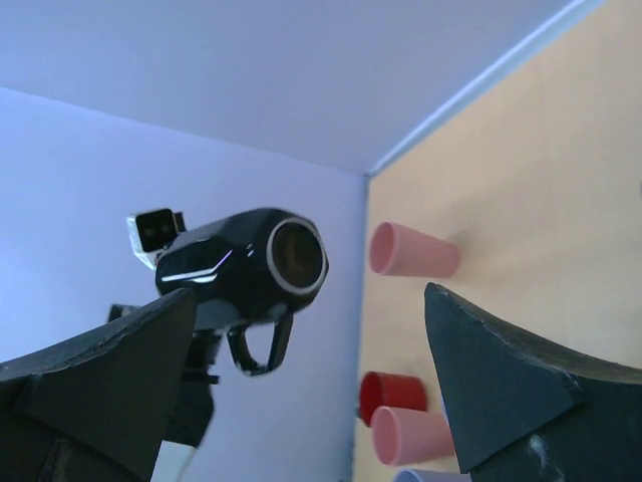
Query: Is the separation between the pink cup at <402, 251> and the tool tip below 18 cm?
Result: no
